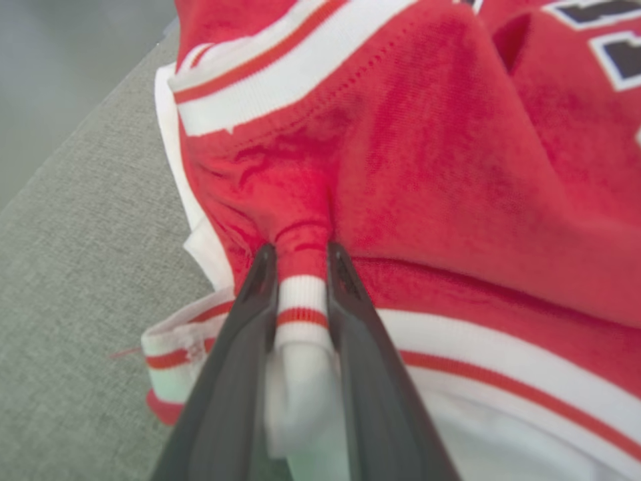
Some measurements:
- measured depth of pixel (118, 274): 11.7 centimeters
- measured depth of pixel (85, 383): 10.3 centimeters
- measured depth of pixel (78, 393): 10.2 centimeters
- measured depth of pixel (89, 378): 10.3 centimeters
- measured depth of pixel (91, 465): 9.3 centimeters
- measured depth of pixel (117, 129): 15.3 centimeters
